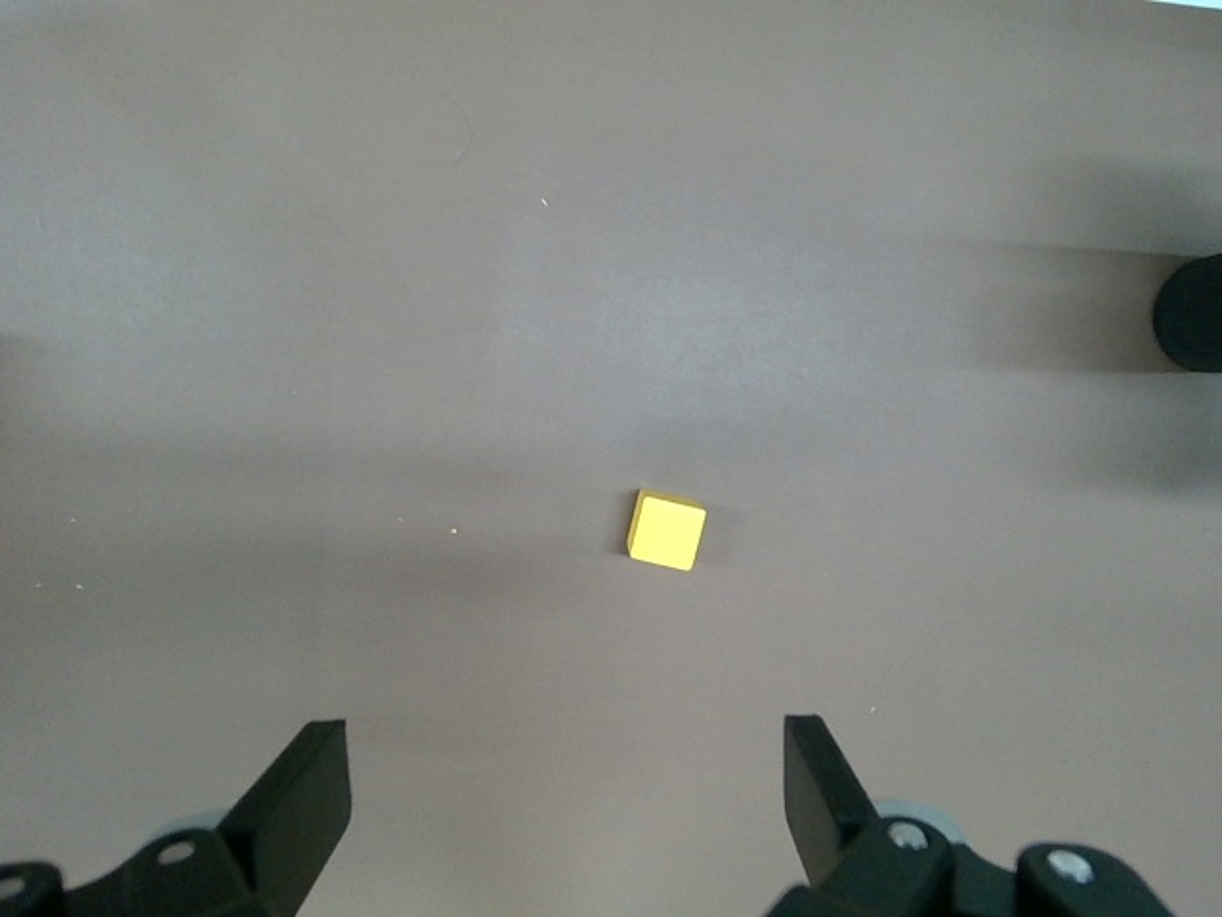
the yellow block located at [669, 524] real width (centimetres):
5.3
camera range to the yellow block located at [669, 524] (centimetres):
57.1
